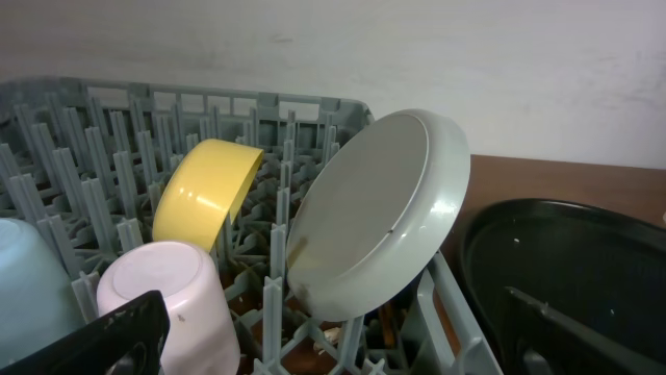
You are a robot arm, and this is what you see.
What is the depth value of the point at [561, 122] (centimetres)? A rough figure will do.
The point at [561, 122] sits about 64 cm away.
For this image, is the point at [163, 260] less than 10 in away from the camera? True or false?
true
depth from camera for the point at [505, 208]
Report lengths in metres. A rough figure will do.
Around 0.46 m.
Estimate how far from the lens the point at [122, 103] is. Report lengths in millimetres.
About 497 mm.
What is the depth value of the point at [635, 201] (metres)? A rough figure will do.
I'd say 0.55 m.
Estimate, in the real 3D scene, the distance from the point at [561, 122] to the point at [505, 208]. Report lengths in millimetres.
My estimate is 308 mm.
